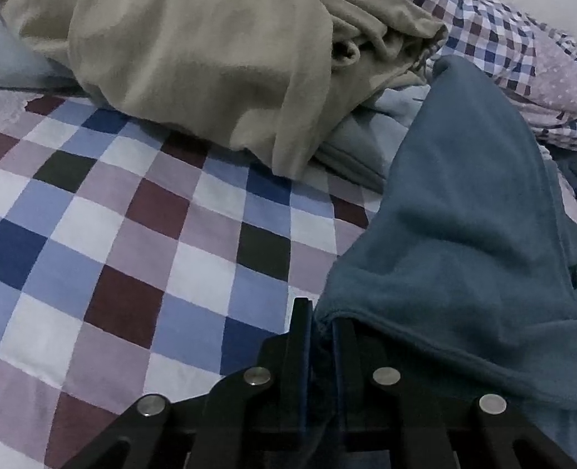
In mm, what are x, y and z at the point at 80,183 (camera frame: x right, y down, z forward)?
(-90, -21, 127)

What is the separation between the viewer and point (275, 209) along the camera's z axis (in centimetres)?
17.2

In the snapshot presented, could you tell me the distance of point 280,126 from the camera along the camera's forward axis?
0.14 meters

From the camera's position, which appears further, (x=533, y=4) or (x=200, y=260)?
(x=533, y=4)

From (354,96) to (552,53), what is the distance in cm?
76.6

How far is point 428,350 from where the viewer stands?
114mm

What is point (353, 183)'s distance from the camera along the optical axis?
0.714 ft

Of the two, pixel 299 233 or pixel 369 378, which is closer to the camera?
pixel 369 378

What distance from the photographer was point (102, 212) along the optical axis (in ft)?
0.41

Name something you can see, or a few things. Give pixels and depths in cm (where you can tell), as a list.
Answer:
- beige garment (213,19): 11.6 cm
- blue sweatshirt (469,236)
- bed (63,236): 10.8 cm

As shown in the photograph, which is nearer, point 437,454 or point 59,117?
point 437,454

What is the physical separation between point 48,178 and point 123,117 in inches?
2.45

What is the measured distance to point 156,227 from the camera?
133 millimetres

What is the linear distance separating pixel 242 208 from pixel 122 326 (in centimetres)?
8.2

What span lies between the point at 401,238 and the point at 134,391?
0.395 ft

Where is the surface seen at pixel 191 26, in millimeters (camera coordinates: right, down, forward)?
(-41, -83, 116)

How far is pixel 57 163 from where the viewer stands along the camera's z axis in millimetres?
128

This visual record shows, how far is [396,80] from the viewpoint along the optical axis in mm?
226
